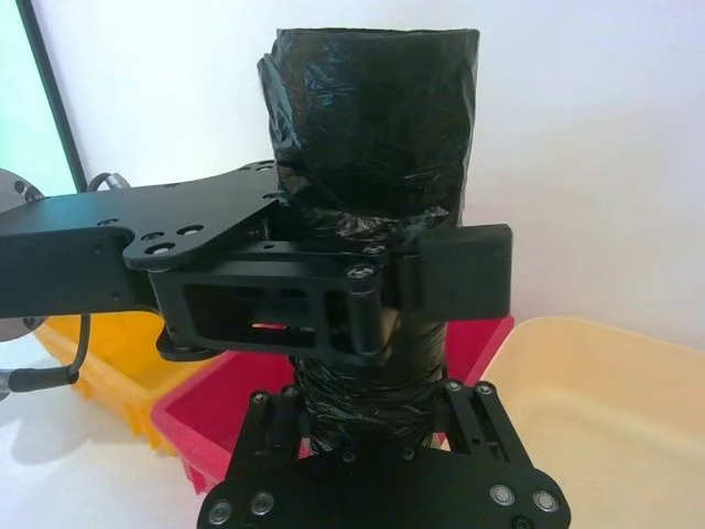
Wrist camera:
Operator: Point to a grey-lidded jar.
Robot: not in the image
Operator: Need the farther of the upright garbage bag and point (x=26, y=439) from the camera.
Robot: point (x=26, y=439)
